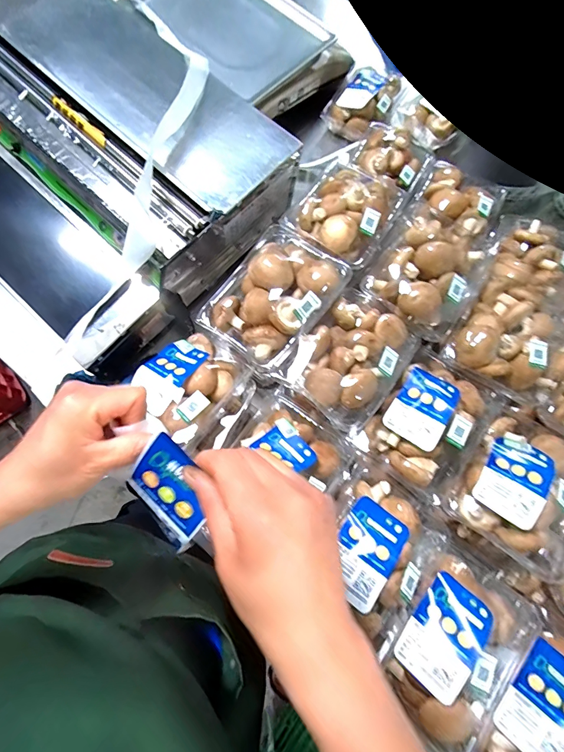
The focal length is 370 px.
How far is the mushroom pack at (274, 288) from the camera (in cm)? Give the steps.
Endpoints: (332, 257), (247, 359)
Physical size ~ 17.0 cm
Size in the image = sqrt((332 - 247)**2 + (359 - 257)**2) = 133 px
Distance = focal length * physical size / size in the image = 370 * 17.0 / 133 = 47.3 cm
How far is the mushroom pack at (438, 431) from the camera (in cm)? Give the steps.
Endpoints: (474, 378), (400, 481)
Physical size ~ 15.8 cm
Size in the image = sqrt((474 - 400)**2 + (481 - 378)**2) = 127 px
Distance = focal length * physical size / size in the image = 370 * 15.8 / 127 = 46.0 cm
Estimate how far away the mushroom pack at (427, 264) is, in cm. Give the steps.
Endpoints: (488, 191), (406, 324)
Physical size ~ 20.7 cm
Size in the image = sqrt((488 - 406)**2 + (324 - 191)**2) = 156 px
Distance = focal length * physical size / size in the image = 370 * 20.7 / 156 = 49.1 cm
